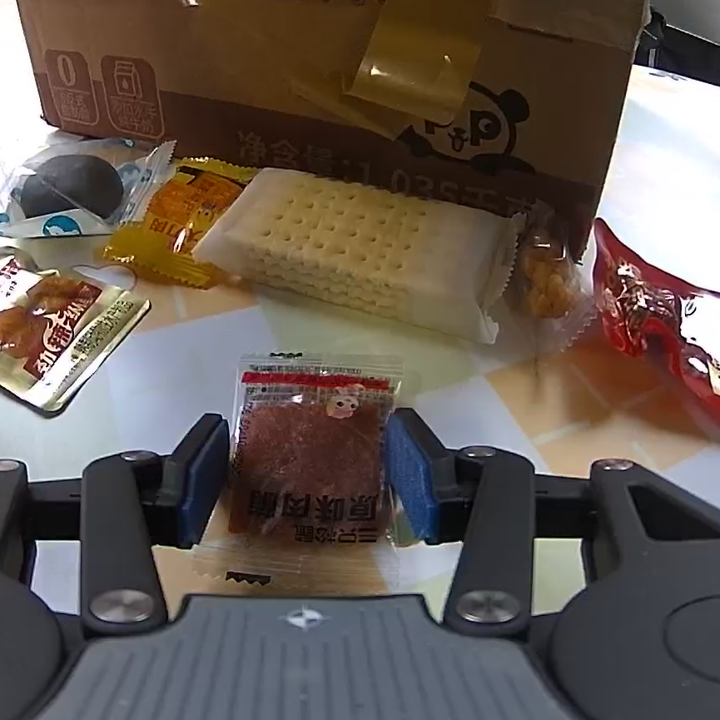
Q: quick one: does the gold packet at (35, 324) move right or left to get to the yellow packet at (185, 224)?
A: right
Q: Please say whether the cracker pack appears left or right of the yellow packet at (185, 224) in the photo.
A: right
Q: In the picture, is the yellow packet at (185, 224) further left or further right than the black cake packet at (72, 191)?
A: right
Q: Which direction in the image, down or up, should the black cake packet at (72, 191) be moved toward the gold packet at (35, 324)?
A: down
